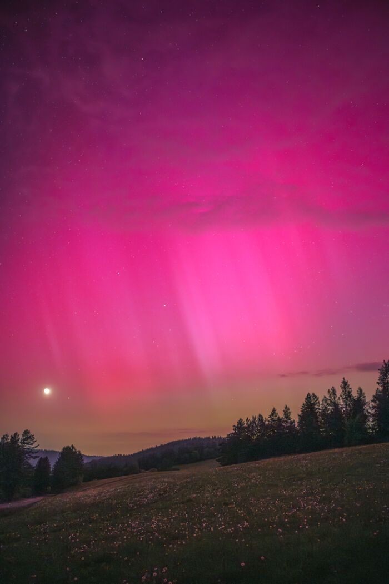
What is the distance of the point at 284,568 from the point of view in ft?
33.9

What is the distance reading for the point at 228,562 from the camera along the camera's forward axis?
11.3m

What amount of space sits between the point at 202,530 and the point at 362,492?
9.94m

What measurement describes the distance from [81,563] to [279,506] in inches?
420

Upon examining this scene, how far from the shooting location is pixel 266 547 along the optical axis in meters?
12.2

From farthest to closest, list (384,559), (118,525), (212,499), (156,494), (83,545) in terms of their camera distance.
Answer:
(156,494)
(212,499)
(118,525)
(83,545)
(384,559)

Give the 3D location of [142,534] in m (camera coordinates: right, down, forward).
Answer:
(-2.62, 12.24, 16.25)

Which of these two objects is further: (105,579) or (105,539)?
(105,539)

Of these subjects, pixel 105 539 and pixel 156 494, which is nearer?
pixel 105 539

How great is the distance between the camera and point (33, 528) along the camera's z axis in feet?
72.9

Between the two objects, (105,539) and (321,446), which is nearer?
(105,539)

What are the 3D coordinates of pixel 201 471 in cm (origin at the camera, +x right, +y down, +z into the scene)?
(102, 2631, 4712)

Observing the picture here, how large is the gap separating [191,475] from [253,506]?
27590 millimetres

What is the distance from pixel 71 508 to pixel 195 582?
80.0 ft

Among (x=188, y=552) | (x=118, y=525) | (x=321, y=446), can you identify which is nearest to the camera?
(x=188, y=552)

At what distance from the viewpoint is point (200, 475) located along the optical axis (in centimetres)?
4019

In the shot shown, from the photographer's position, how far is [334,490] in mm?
20281

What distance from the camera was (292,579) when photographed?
966cm

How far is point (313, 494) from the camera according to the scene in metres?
20.1

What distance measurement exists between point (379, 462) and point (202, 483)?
16542 millimetres

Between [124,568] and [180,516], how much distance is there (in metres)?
8.04

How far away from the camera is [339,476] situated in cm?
2502

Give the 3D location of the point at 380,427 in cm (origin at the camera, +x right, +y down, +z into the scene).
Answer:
(4272, 3122, 7400)
